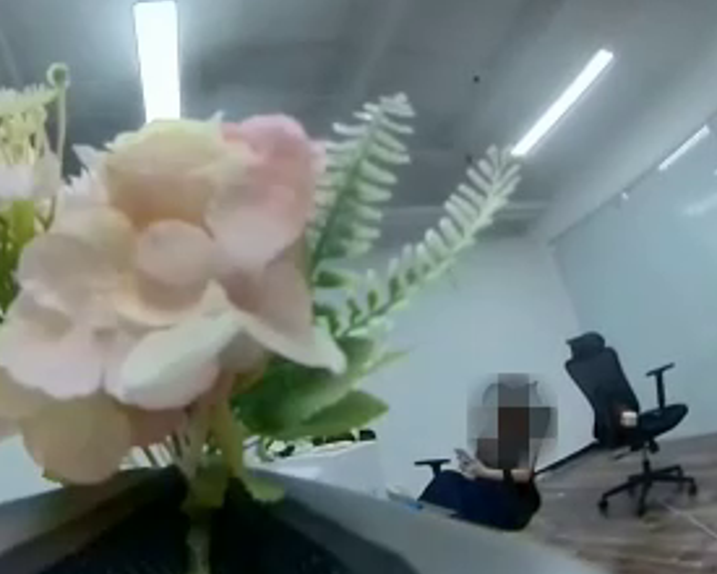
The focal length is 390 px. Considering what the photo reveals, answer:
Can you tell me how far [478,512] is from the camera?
6.751 ft

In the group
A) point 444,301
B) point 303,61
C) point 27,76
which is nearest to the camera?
point 27,76

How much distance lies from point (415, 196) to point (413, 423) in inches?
93.87

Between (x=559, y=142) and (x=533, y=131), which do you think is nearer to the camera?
(x=533, y=131)

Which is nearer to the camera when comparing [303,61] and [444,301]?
[303,61]

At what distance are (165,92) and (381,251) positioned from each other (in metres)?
2.870

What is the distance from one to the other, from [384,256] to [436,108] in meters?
1.664

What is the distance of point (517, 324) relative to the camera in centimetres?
447.2

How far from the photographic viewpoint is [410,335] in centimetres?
394.2

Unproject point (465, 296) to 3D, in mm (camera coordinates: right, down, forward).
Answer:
(1129, 98, 4373)

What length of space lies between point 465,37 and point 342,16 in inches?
49.08

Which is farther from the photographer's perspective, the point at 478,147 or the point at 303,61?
the point at 478,147

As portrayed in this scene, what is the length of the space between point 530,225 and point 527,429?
11.369ft

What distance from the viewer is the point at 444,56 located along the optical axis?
3.486m

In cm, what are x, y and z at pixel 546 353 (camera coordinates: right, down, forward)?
(207.3, 71.4, 446.1)

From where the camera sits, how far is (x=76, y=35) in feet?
6.126

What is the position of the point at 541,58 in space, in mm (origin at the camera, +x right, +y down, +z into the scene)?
(1990, -2217, 3799)

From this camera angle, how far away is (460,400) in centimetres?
386.1

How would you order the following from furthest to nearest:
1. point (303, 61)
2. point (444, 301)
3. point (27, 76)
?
1. point (444, 301)
2. point (303, 61)
3. point (27, 76)

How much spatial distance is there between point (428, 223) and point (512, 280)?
4.024 feet

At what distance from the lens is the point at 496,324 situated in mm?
4371

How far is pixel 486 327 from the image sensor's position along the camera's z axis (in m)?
4.303

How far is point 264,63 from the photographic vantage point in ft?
9.415
